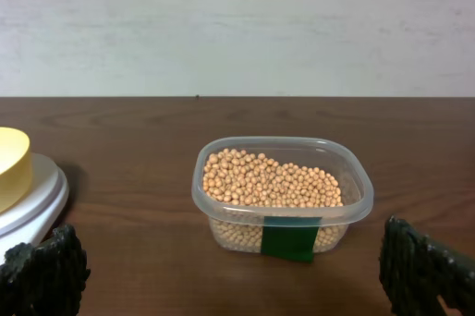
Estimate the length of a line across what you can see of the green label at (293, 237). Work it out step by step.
True span ≈ 4.6 cm
Edges: (262, 234), (314, 240)
Span in pixels = √((314 - 262)² + (240 - 234)²) = 52 px
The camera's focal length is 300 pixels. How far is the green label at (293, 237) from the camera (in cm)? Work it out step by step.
Depth = focal length · true span / span in pixels = 300 · 4.6 / 52 = 26.5 cm
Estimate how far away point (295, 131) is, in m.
0.49
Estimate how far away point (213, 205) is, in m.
0.24
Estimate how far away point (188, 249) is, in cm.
29.6
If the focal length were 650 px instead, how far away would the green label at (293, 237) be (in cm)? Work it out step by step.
Depth = focal length · true span / span in pixels = 650 · 4.6 / 52 = 57.5 cm
